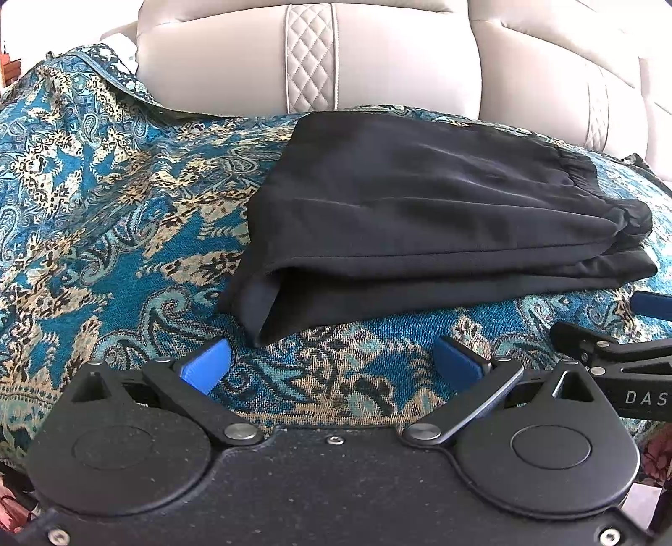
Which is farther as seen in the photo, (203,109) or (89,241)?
(203,109)

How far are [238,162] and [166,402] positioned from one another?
27.4 cm

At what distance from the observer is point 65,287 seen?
0.17 meters

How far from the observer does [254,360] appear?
0.14 meters

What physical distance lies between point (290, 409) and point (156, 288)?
0.11 meters

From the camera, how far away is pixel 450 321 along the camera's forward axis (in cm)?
15.7

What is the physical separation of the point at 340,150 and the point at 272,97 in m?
0.31

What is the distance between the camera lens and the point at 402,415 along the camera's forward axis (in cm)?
12.3

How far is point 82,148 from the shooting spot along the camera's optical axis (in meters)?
0.30

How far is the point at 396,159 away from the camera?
0.796ft

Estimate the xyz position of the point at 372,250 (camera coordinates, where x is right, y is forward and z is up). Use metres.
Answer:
(0.018, 0.148, 0.007)

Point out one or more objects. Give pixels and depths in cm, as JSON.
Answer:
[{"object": "patterned teal blanket", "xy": [105, 219], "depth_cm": 23.1}]

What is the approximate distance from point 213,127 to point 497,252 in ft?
1.58

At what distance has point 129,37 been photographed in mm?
441

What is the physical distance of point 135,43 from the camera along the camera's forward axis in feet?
1.44

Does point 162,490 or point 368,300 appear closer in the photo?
point 162,490

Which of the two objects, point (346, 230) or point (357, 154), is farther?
point (357, 154)

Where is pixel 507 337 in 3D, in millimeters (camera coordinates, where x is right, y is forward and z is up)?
(95, 150, -39)
